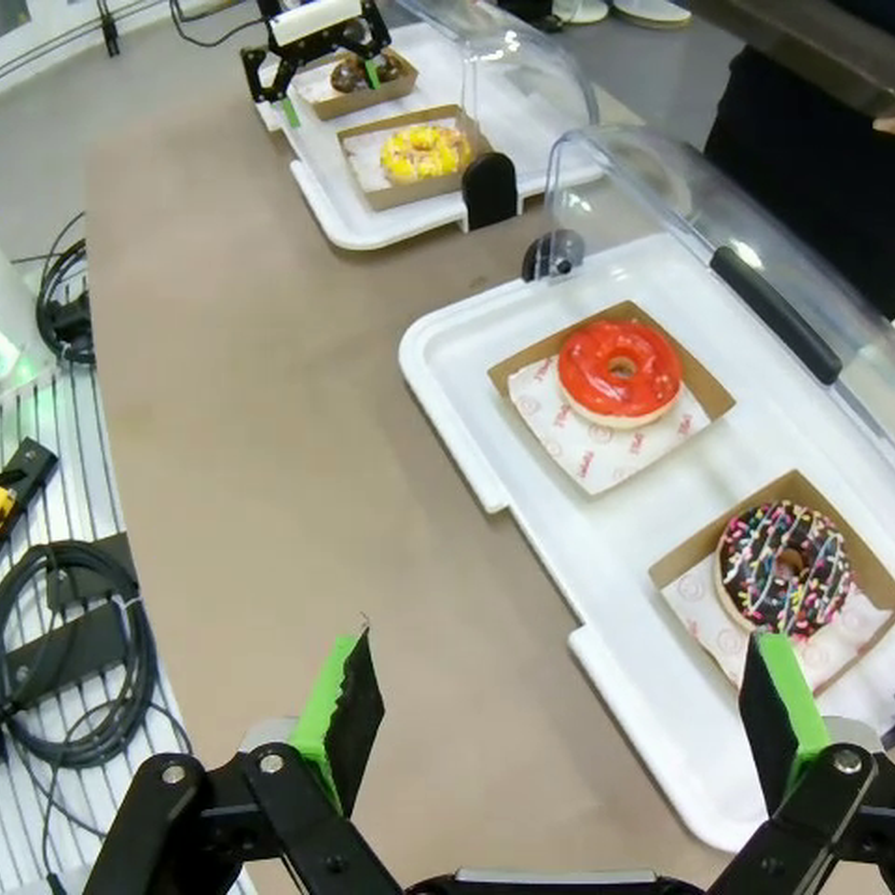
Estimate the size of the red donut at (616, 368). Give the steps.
Physical span ≈ 9.1 cm
Edge pixels: (560, 374), (681, 374)
Apparent span = 681 − 560 = 121 px
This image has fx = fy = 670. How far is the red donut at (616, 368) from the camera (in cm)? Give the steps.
Depth = focal length × physical span ÷ apparent span = 670 × 9.1 ÷ 121 = 50.4 cm
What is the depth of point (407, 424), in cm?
50.7
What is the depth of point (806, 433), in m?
0.52
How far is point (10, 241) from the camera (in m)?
1.78
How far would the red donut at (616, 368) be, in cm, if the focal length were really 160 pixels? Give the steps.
Depth = focal length × physical span ÷ apparent span = 160 × 9.1 ÷ 121 = 12.0 cm
